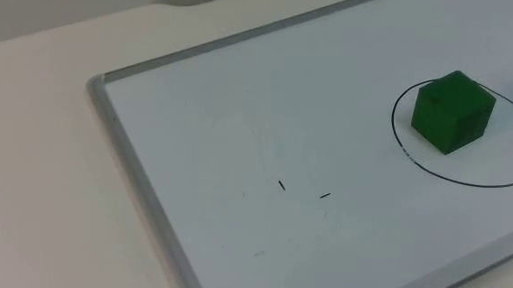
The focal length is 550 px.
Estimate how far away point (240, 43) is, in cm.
66.0
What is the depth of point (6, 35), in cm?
67.4
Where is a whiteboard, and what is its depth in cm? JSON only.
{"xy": [292, 270], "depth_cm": 44.7}
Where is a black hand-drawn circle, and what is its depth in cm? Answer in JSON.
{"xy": [430, 171], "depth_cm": 51.4}
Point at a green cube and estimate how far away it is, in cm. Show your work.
Position in the image: (452, 112)
Edge pixels: (428, 139), (476, 83)
Apparent size = √((476 - 428)² + (139 - 83)²) = 74 px
Physical size ≈ 6.6 cm
Depth = focal length · physical size / apparent size = 550 · 6.6 / 74 = 49.1 cm
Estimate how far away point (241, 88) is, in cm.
60.2
